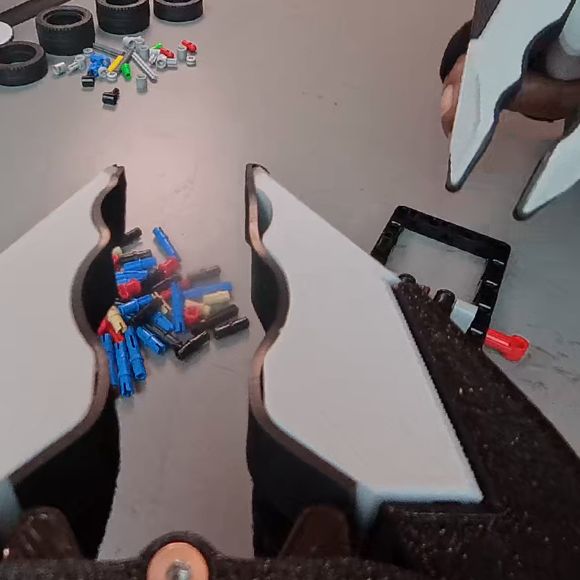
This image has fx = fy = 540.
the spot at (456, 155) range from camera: 22.9cm.
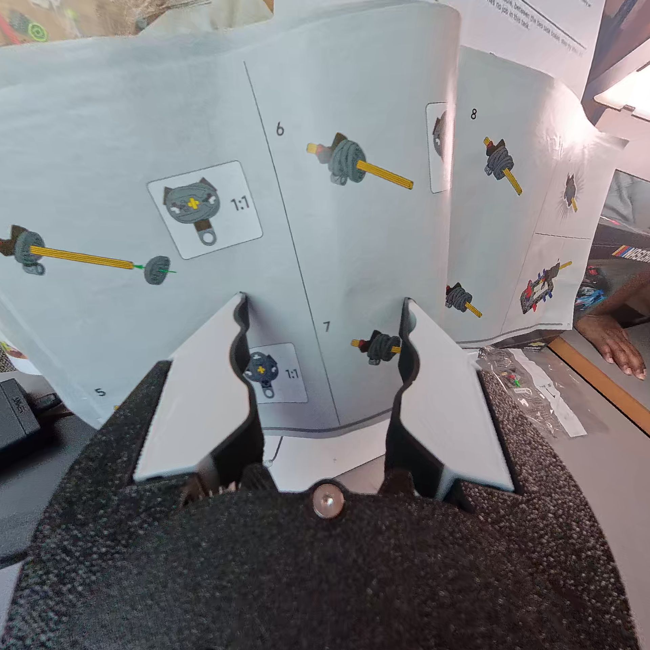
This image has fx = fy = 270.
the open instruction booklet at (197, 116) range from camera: 10.4cm.
